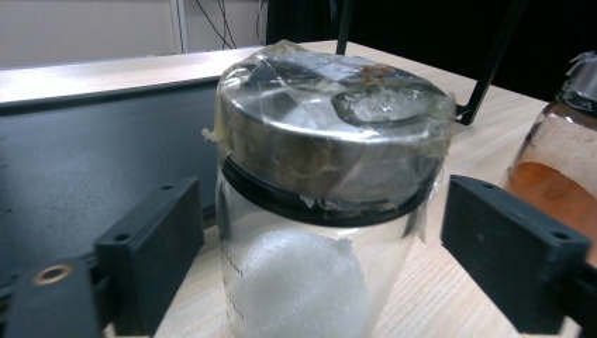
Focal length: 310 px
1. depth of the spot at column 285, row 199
~6.8 cm
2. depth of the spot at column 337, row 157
~6.1 cm
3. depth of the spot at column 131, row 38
~139.8 cm
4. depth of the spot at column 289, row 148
~6.3 cm
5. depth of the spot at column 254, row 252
~8.0 cm
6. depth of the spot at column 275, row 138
~6.3 cm
